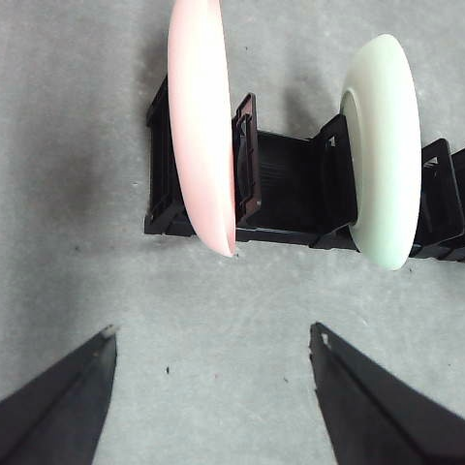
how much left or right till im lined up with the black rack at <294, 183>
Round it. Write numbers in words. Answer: Eight centimetres to the right
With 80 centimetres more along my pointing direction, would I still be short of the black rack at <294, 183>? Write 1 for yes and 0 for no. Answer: 0
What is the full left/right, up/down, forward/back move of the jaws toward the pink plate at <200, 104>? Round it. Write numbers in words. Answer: One centimetre to the left, five centimetres up, fourteen centimetres forward
